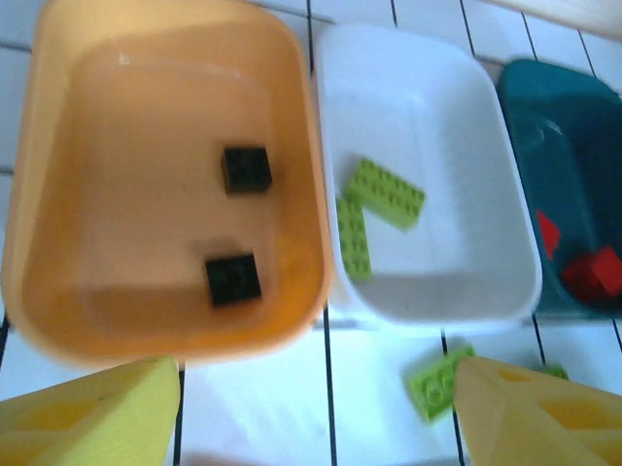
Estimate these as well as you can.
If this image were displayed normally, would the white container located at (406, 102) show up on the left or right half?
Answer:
Right.
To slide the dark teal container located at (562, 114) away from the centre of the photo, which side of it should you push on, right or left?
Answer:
Left.
